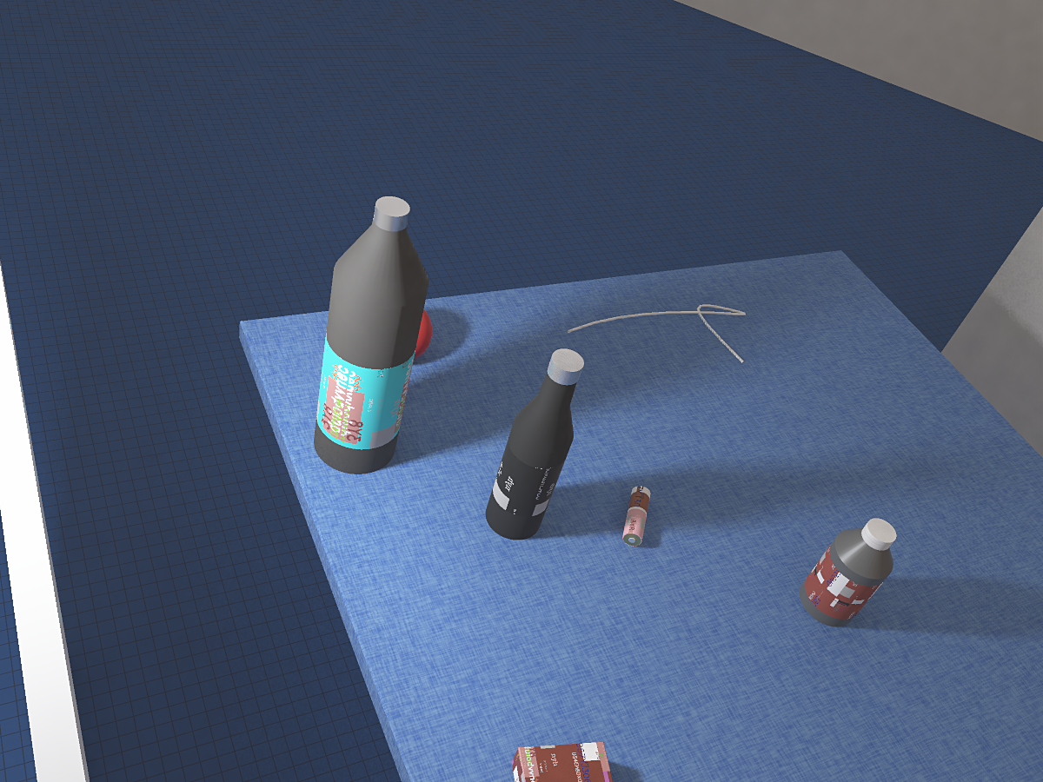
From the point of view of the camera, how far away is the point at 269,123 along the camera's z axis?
8.724 feet

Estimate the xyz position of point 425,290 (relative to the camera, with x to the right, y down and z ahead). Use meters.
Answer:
(-0.089, -0.093, 0.919)

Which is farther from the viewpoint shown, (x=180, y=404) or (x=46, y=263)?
(x=46, y=263)

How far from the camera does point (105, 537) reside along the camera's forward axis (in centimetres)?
166.6

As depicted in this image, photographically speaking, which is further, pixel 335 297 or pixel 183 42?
pixel 183 42

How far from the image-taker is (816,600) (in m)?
1.04

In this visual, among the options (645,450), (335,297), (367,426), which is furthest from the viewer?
(645,450)

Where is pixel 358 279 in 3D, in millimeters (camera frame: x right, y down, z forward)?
(-145, -99, 887)

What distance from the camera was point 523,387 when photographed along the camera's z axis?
120.2 cm

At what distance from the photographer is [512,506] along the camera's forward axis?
100.1 centimetres

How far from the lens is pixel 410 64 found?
306.5 cm

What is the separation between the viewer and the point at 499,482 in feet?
3.29

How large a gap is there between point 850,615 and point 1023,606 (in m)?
0.25

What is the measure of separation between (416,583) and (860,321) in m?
0.83

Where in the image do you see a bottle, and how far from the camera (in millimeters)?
(370, 343), 922 millimeters

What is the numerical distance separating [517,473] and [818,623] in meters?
0.36

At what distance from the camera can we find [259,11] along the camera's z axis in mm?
3090

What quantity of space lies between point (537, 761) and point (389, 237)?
0.47 meters
